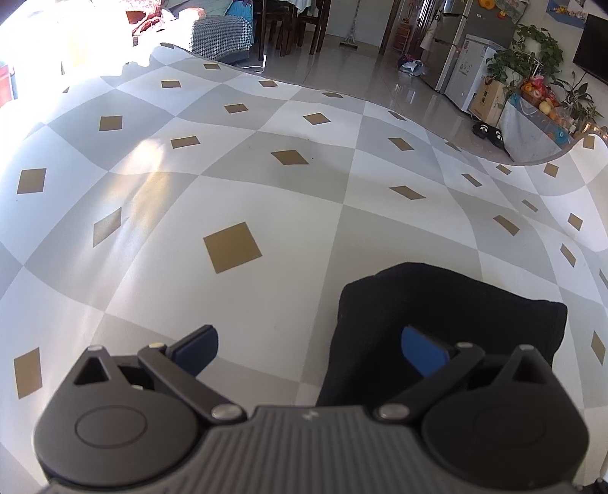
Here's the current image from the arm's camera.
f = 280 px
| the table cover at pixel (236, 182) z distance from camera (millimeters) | 301 |
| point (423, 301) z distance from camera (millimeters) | 173 |
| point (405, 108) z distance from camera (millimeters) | 1715 |
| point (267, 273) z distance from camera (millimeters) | 229 |
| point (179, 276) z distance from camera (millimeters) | 212 |
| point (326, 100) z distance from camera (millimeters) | 586 |
